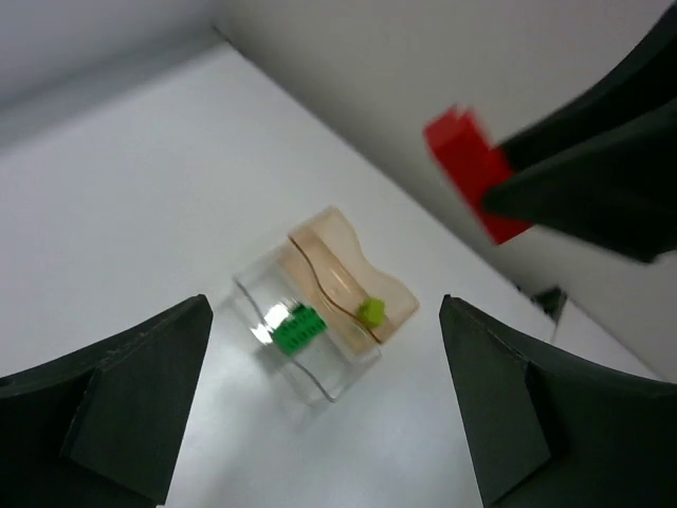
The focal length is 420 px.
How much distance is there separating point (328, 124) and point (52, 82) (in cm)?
39.6

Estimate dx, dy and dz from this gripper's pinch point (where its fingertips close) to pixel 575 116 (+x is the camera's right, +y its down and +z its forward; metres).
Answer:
(0.120, -0.085, 0.050)

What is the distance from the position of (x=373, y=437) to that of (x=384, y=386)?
0.195 ft

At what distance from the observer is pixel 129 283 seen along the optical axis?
43.8 centimetres

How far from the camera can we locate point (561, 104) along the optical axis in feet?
1.684

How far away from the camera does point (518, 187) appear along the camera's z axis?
0.182m

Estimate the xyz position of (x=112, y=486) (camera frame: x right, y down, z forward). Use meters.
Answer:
(-0.049, 0.050, 0.088)

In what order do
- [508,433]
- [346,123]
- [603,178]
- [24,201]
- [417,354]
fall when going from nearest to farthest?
[508,433]
[603,178]
[24,201]
[417,354]
[346,123]

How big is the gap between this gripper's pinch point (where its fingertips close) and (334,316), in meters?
0.370

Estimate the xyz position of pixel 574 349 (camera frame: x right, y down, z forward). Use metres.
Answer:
(0.364, 0.150, 0.645)

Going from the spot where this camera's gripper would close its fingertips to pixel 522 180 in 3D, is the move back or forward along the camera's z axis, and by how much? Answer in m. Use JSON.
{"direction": "forward", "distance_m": 0.032}

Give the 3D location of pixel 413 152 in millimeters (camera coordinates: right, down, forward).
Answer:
(114, -164, 668)

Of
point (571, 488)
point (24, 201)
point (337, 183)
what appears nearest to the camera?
point (571, 488)

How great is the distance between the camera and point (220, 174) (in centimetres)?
54.4

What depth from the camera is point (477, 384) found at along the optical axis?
0.367 feet

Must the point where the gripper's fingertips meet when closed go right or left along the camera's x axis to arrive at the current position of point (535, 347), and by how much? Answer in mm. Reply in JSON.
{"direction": "right", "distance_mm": 51}

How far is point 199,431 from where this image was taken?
0.402 meters

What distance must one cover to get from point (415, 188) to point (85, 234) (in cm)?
49.4

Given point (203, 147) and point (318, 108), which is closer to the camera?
point (203, 147)

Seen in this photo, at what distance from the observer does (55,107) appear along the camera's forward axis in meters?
0.501

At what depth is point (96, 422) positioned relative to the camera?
0.083 metres

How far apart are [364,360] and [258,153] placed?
31.6 centimetres

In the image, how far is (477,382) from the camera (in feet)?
0.367

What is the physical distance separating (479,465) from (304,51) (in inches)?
26.29

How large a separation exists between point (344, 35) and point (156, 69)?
0.903ft

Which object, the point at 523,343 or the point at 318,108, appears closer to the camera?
the point at 523,343

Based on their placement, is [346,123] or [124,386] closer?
[124,386]
